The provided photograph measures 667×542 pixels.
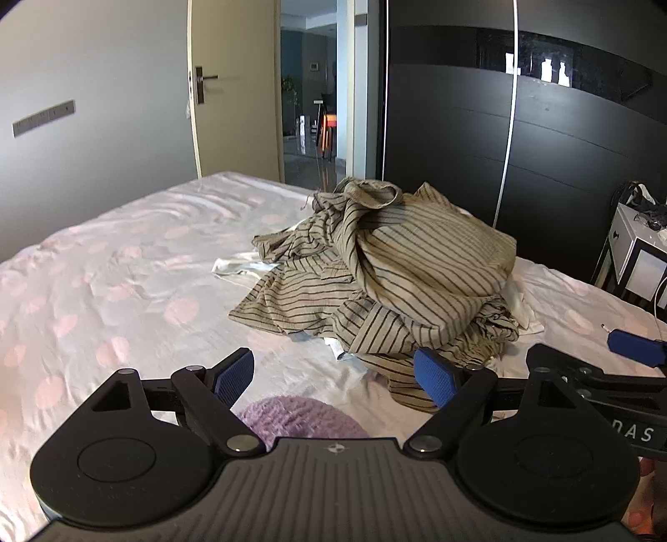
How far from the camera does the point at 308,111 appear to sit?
384.6 cm

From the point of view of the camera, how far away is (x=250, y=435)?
2.48 inches

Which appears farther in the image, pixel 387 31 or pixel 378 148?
pixel 378 148

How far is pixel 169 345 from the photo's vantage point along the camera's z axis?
0.42 meters

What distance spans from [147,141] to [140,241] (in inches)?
49.24

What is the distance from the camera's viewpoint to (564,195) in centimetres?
112.3

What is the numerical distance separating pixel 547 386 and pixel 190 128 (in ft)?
7.04

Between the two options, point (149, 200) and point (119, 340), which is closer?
point (119, 340)

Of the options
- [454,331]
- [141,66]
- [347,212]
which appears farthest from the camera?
[141,66]

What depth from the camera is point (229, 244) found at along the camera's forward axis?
679 mm

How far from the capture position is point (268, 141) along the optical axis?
2.16 metres

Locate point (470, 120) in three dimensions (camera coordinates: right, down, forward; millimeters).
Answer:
(698, -816, 1310)

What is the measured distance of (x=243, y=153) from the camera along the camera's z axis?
2029 millimetres

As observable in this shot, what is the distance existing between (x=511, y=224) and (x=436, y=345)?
1.38 m

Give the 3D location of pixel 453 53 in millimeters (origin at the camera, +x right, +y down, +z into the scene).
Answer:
(611, -1155, 1173)

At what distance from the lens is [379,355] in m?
0.37

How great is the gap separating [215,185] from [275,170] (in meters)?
1.35

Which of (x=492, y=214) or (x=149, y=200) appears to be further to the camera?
(x=492, y=214)

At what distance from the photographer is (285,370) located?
15.46 inches

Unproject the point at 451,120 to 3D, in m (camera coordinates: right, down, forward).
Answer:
(0.620, -0.842, 1.387)

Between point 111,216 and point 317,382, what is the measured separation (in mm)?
1022

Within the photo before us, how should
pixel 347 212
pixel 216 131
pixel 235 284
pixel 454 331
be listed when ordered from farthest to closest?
pixel 216 131 → pixel 235 284 → pixel 347 212 → pixel 454 331

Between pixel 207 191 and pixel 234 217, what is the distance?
32.8 centimetres
